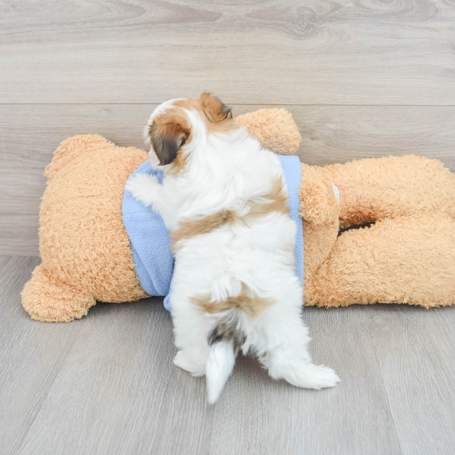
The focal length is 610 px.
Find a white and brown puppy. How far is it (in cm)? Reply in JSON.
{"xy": [228, 246], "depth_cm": 52.7}
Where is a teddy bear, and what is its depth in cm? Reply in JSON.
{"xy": [331, 217], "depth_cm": 60.0}
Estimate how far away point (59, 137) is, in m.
0.708
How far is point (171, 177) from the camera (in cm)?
55.8
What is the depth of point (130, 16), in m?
0.645
